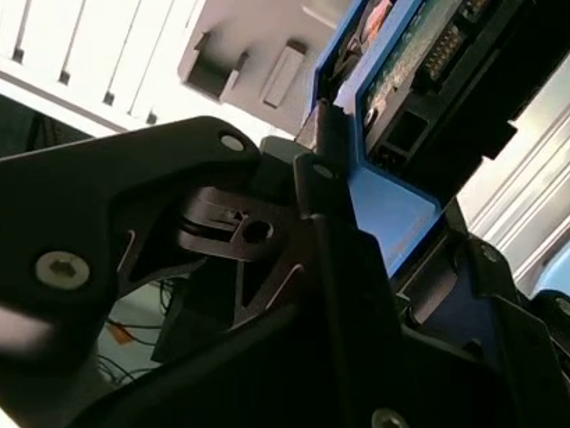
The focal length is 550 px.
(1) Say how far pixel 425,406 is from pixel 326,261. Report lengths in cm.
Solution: ~2.8 centimetres
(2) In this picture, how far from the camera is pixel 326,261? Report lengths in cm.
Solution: 9.0 centimetres or so.
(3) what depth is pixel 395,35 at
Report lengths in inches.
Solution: Estimated at 5.9 inches.
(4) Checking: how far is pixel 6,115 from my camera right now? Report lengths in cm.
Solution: Depth: 141.8 centimetres.
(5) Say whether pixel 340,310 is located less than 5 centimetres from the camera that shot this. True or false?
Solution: False
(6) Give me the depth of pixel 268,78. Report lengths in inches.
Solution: The camera is 18.0 inches from pixel 268,78.
